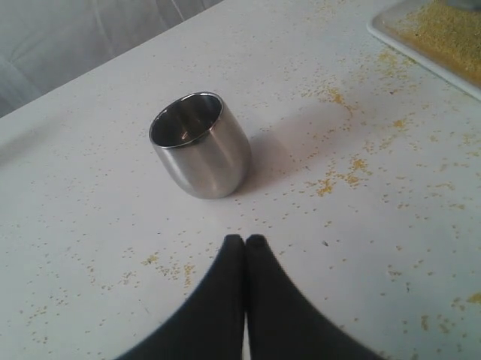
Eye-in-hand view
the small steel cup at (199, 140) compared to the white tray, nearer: small steel cup
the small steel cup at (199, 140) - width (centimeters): 7
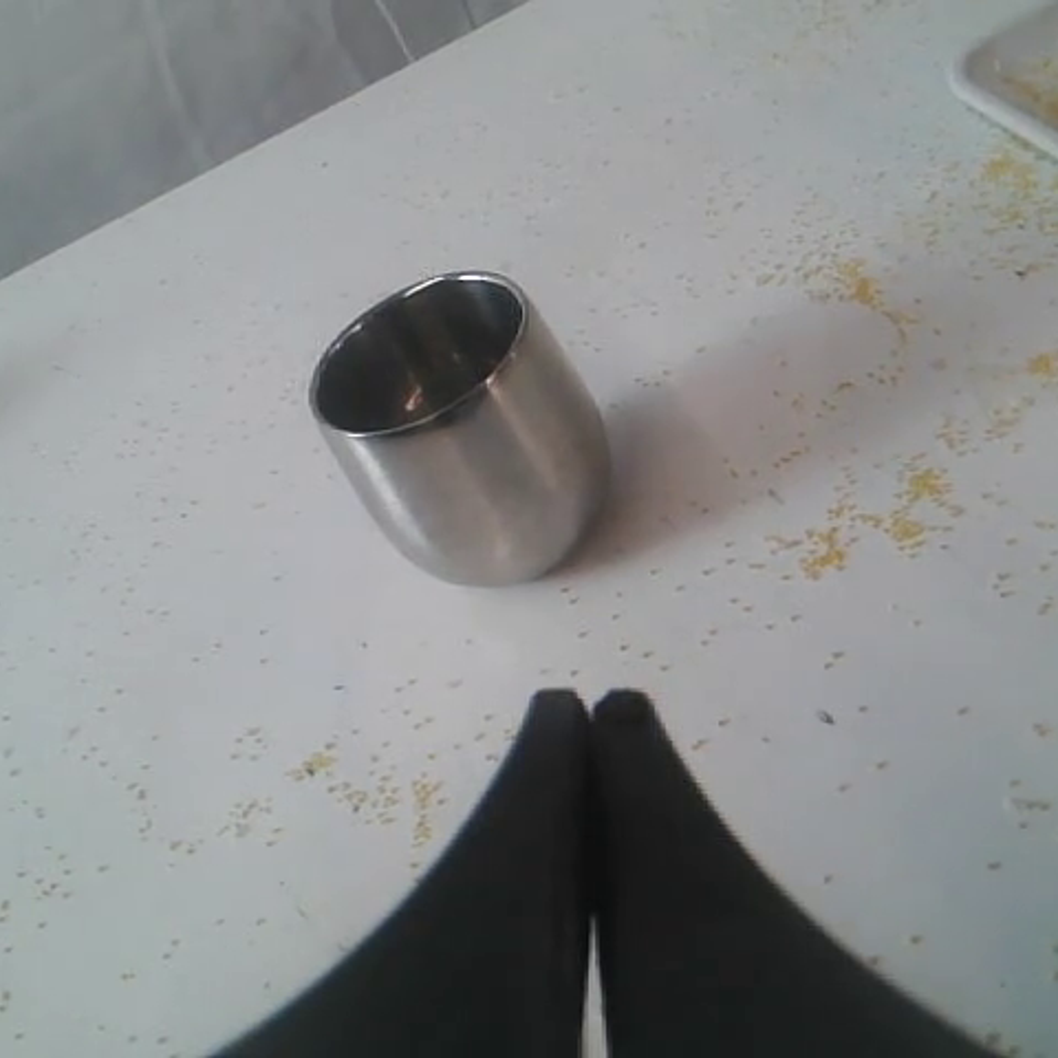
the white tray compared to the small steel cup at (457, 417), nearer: small steel cup
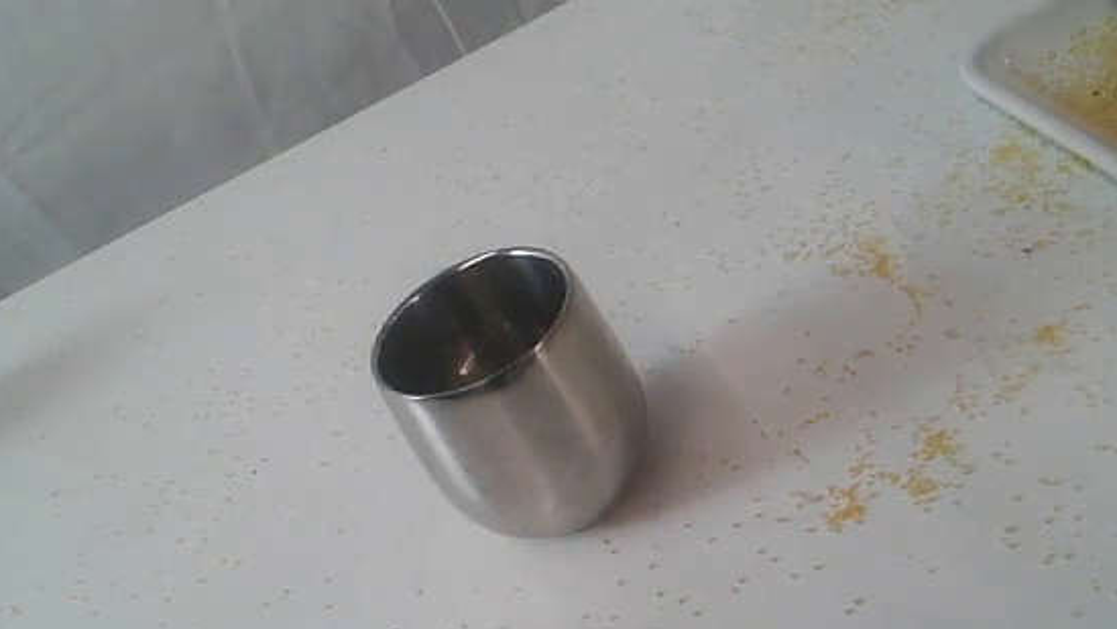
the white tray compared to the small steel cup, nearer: small steel cup
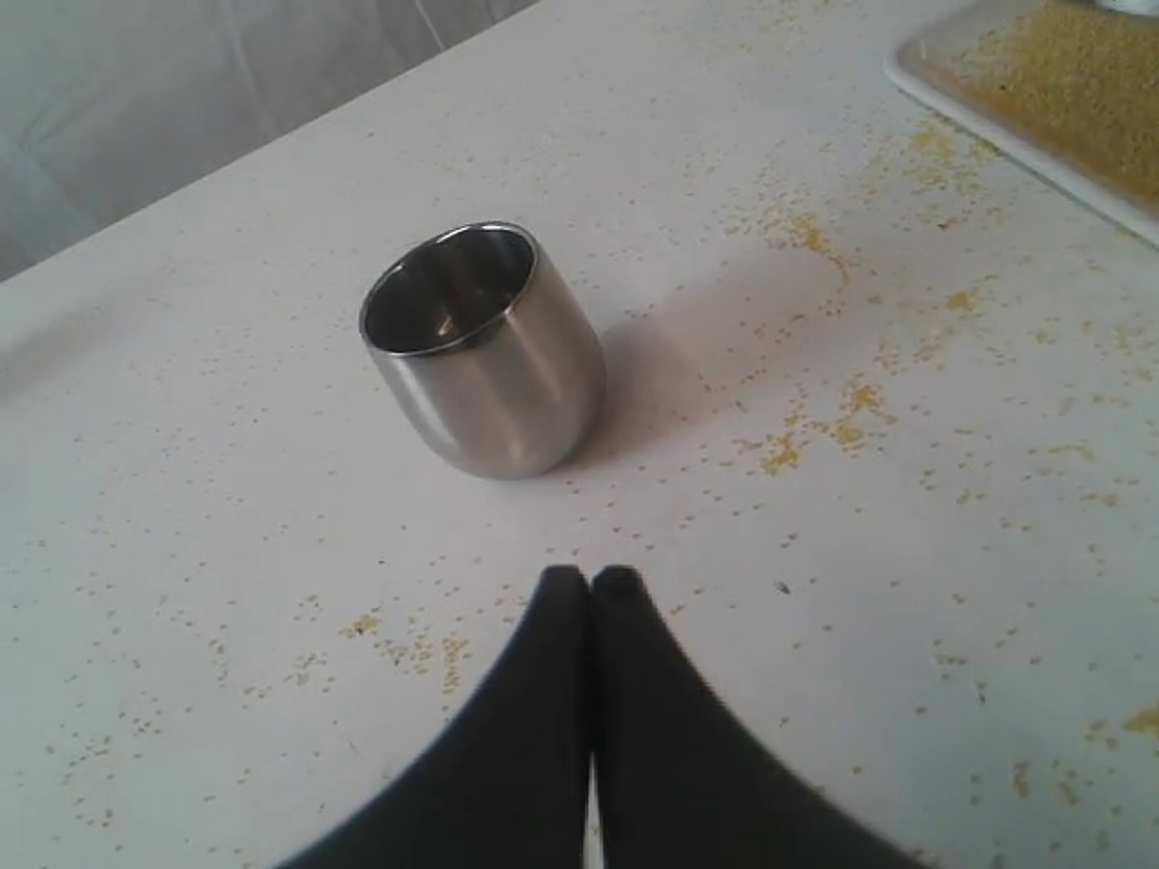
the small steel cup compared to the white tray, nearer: small steel cup
